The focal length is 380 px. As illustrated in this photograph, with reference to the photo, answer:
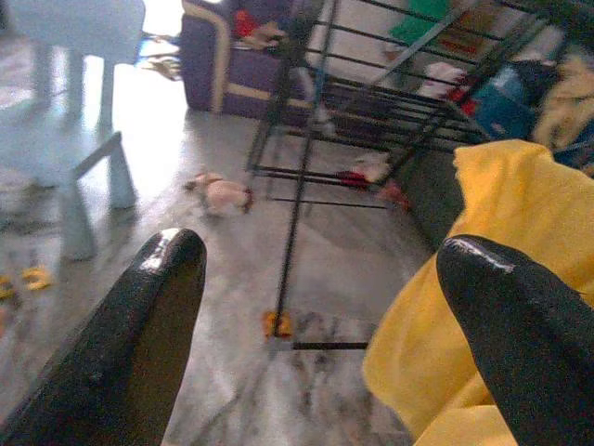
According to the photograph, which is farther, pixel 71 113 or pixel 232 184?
pixel 232 184

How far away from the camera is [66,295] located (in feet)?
2.956

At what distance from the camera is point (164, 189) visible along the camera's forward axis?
1292 mm

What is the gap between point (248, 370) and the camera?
34.37 inches

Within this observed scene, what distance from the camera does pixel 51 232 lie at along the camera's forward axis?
1028 mm

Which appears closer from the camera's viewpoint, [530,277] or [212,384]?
[530,277]

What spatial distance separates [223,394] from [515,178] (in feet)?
2.422

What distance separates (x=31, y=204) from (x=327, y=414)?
99.9 cm

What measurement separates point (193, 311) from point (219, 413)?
0.800 m

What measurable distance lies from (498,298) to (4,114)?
118.5 cm

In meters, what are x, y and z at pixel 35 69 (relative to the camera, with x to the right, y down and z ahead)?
(-0.688, -0.402, 0.976)

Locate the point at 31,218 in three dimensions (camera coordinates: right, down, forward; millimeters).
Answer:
(-752, -14, 1047)

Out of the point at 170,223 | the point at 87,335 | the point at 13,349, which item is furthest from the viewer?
the point at 170,223

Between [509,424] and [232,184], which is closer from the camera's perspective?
[509,424]

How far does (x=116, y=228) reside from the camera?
1.105 meters

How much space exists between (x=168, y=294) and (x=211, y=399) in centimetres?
83.2

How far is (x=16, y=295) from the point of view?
867 mm

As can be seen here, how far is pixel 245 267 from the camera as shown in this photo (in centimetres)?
110.7

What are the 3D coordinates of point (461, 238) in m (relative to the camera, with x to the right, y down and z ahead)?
(0.042, 0.004, 0.098)

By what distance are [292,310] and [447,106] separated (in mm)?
796

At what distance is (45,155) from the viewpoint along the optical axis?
85.8 cm

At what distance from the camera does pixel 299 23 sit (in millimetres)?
891

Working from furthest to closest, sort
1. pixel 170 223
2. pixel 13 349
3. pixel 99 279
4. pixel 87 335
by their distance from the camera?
pixel 170 223 → pixel 99 279 → pixel 13 349 → pixel 87 335
